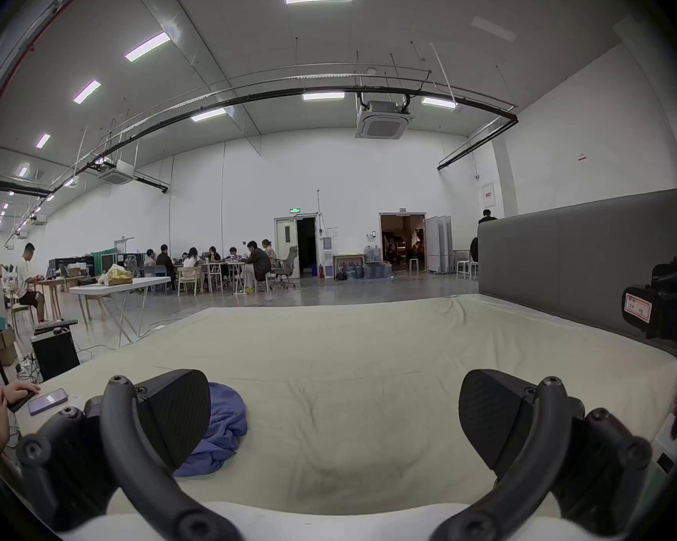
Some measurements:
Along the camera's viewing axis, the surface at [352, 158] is 6.98 metres out.
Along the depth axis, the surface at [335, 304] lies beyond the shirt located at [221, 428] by 3.48 metres.
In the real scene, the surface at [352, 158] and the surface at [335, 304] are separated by 5.49 metres, point to point.
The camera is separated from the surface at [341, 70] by 3.88 metres.
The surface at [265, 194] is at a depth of 6.95 metres.
